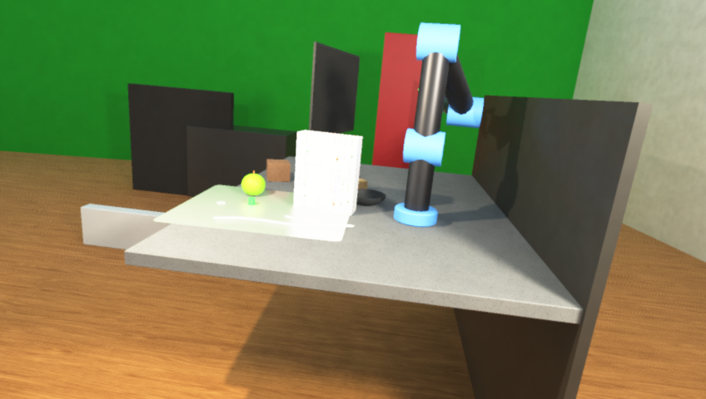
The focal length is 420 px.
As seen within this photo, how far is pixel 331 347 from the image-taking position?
61.77 inches

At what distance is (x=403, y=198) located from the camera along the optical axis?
1354 millimetres

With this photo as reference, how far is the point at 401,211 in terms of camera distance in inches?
42.71

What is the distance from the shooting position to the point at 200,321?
1663mm

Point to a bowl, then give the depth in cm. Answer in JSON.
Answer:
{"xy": [369, 194], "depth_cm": 128.9}

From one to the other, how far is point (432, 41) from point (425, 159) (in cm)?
27.6

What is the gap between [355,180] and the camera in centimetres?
110.7

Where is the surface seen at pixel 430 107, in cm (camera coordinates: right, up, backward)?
(18.9, 22.3, -102.8)

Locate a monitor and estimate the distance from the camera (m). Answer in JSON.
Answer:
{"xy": [333, 90], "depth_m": 1.599}

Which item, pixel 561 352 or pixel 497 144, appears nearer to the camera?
pixel 561 352

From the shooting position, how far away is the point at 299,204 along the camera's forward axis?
1146 mm

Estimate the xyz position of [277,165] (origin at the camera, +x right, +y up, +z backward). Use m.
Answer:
(-0.251, 0.115, -1.409)

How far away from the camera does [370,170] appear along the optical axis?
1756 millimetres

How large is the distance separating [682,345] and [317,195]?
175.5 centimetres

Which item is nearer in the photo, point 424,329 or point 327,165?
point 327,165

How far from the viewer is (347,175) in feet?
3.596

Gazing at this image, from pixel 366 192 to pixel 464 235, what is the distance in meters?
0.361

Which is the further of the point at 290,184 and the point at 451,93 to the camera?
the point at 290,184

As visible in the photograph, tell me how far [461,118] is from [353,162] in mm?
357

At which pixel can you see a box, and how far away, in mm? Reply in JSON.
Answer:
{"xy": [327, 171], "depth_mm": 1106}
